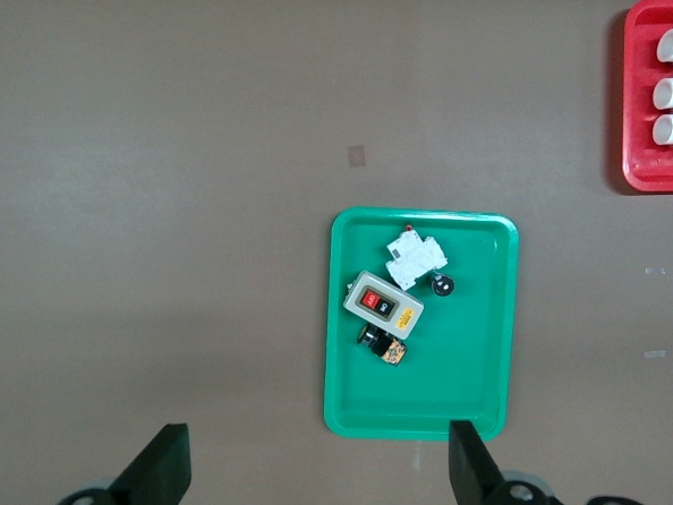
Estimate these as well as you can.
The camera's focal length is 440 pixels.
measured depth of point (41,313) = 25.5in.
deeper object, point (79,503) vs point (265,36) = Point (265,36).
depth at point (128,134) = 24.9in.
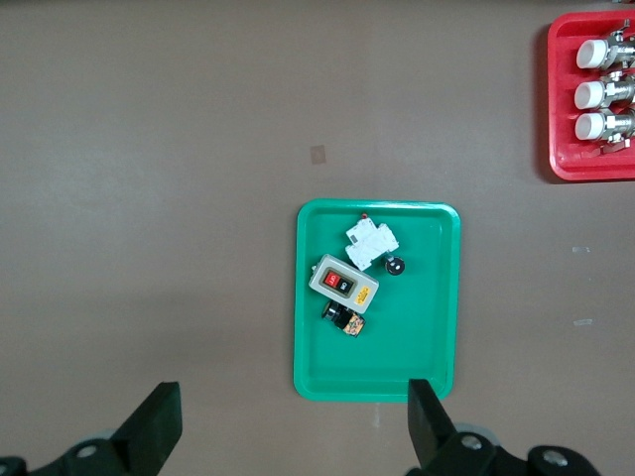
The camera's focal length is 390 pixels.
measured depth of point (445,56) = 24.5in.
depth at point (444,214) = 24.5in.
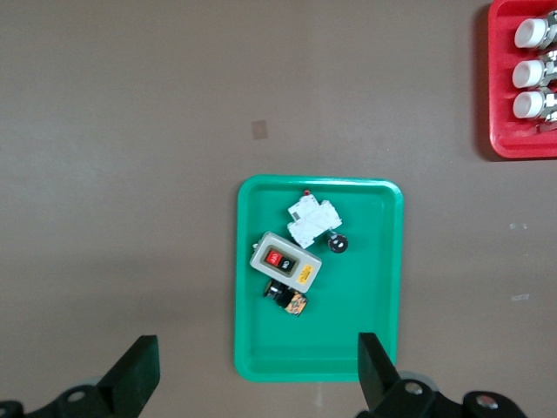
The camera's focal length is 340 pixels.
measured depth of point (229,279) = 21.7in.
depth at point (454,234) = 22.5in.
